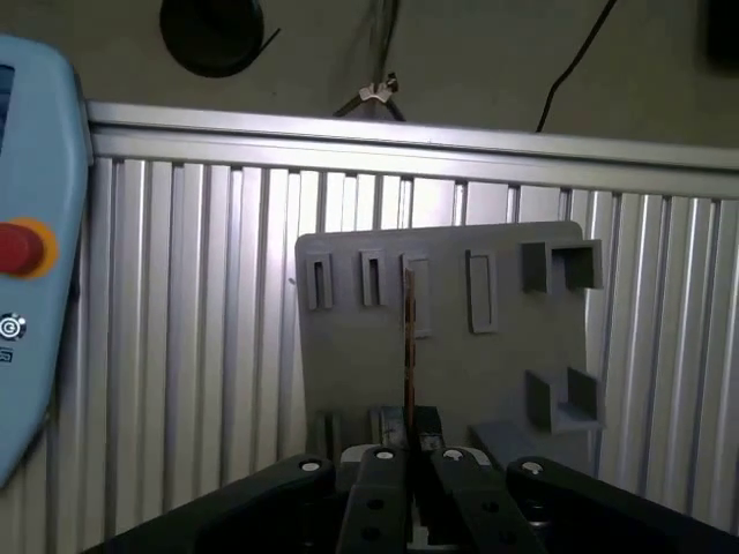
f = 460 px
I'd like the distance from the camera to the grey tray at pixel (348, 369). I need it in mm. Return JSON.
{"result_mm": 320}
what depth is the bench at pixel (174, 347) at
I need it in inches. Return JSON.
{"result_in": 12.5}
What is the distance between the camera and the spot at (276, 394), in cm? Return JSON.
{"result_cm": 32.4}
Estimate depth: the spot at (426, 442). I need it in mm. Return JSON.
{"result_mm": 130}
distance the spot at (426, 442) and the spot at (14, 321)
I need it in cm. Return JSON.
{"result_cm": 27.6}
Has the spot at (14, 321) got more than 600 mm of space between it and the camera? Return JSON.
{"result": false}
